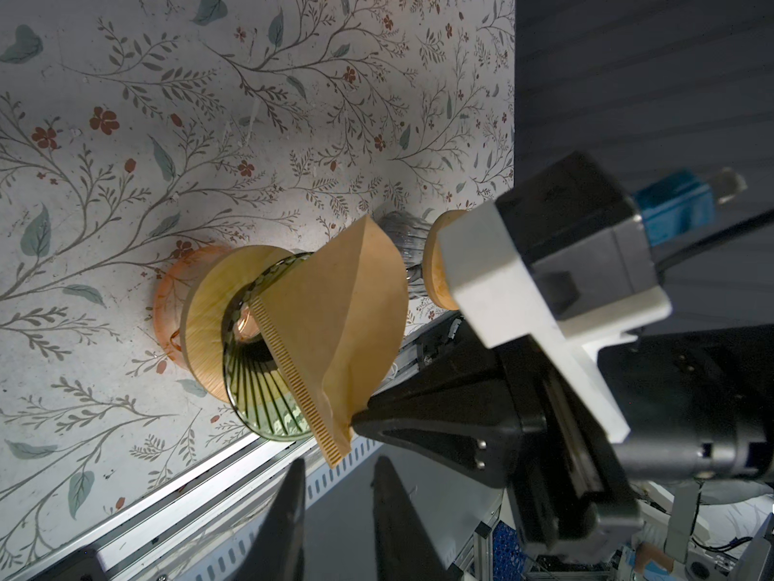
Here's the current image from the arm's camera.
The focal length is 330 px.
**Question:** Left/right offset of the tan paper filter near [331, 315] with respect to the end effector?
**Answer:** Left by 0.2 centimeters

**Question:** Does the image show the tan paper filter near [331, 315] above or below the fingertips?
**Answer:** Above

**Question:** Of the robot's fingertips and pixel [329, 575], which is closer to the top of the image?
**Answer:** The robot's fingertips

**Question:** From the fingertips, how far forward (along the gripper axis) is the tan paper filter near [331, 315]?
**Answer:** 7.1 centimeters

